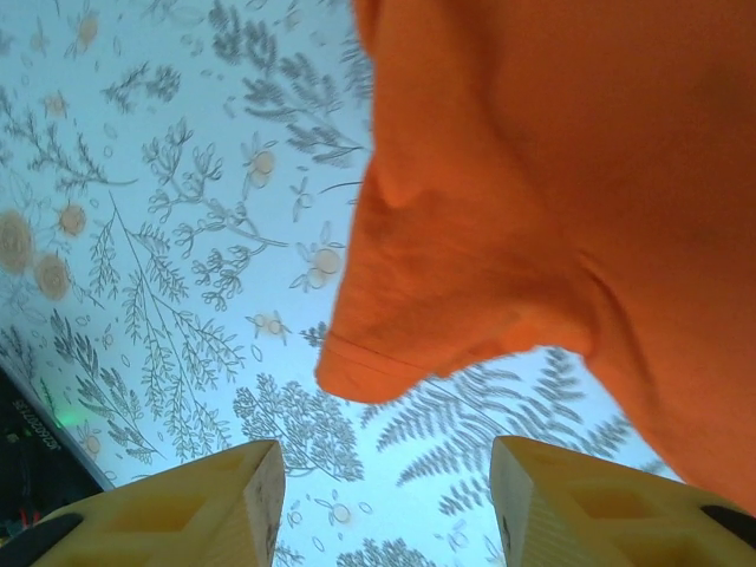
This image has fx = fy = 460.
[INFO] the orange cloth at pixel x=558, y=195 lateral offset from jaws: Right 7 cm
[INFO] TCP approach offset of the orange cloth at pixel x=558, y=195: 10 cm
